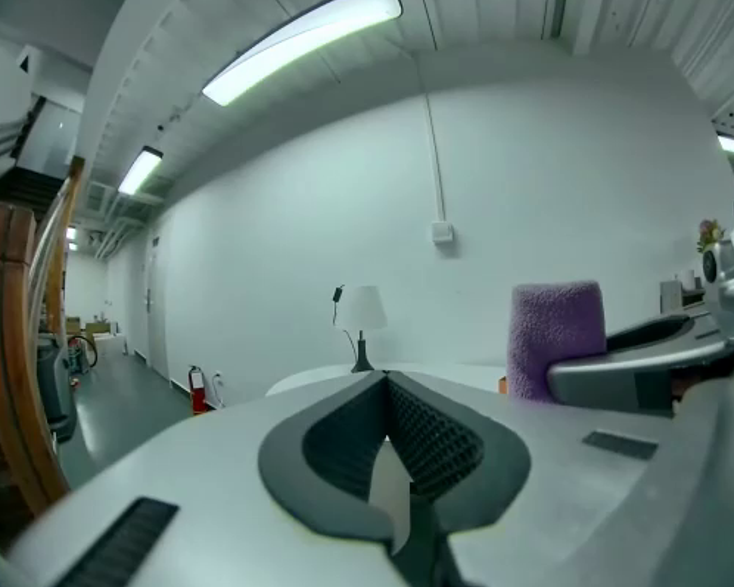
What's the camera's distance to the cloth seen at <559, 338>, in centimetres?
10.1 cm.
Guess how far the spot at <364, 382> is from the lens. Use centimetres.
10.4 cm.
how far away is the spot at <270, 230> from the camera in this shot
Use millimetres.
1404 mm.
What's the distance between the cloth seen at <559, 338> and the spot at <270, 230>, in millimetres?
1570 mm.
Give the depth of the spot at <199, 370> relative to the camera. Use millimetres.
1749 mm.
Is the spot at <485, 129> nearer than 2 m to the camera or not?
Yes.
